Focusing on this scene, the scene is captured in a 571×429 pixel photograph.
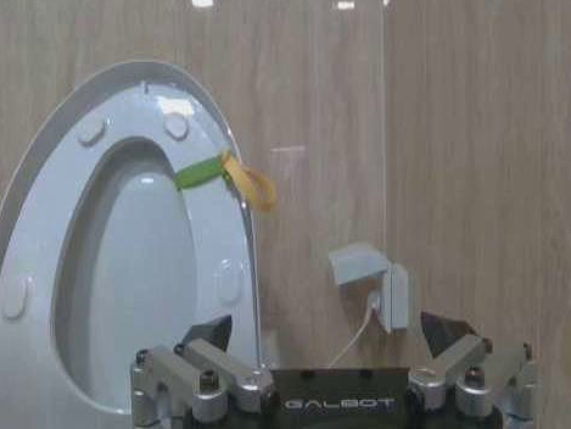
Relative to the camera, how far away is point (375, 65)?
35.80 inches

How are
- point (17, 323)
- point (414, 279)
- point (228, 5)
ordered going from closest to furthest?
point (17, 323)
point (414, 279)
point (228, 5)

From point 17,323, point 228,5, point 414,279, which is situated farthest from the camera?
point 228,5

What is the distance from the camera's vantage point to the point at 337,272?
2.610ft

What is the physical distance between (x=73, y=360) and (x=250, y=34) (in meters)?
0.607

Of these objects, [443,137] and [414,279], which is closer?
[443,137]

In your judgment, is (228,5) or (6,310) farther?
(228,5)

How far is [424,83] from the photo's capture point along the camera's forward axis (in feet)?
2.159

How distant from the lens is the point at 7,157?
2.871 feet

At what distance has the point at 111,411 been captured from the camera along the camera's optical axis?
1.789ft

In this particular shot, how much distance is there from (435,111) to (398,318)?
1.081 feet

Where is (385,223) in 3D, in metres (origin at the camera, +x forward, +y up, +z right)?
(0.911, -0.015, 0.238)

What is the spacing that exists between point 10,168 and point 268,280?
58.6cm

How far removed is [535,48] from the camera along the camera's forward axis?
0.367 metres

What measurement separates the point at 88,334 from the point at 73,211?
0.141 m

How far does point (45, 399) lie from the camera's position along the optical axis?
54.9 cm

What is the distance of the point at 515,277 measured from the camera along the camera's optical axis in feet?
1.327

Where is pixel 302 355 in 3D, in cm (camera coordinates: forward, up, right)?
(91.8, -24.6, 4.2)

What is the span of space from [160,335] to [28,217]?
0.232 metres

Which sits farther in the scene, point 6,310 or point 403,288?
point 403,288

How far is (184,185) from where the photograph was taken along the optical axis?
0.604 meters

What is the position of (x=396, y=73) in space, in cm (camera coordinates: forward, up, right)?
(82.1, 22.8, 24.0)

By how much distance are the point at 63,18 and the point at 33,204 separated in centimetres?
42.7
